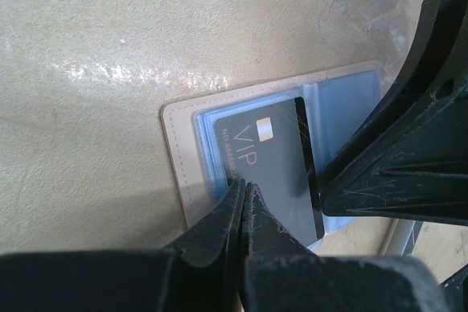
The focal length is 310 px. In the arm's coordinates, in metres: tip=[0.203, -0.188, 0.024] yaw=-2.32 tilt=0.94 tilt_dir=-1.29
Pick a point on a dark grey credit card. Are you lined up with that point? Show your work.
Dark grey credit card: pixel (263, 142)
Where the gripper would land if it went straight down: (230, 184)
Gap right in the image ≈ 0.017 m
Gap up in the image ≈ 0.021 m
Image right, in the arm's axes = (cos(yaw), sin(yaw)) = (cos(-2.32), sin(-2.32)) = (-0.681, -0.732)
Image up, in the arm's axes = (-sin(yaw), cos(yaw)) = (0.732, -0.681)
Move = gap right × image right + gap up × image up = 0.017 × (-0.681, -0.732) + 0.021 × (0.732, -0.681) = (0.004, -0.027) m
Target = tip + move = (0.203, -0.188) + (0.004, -0.027) = (0.207, -0.215) m
Distance to move = √(0.004² + (-0.027)²) = 0.027 m
Lined up (within 0.02 m)? 0.027 ≥ 0.02, so no
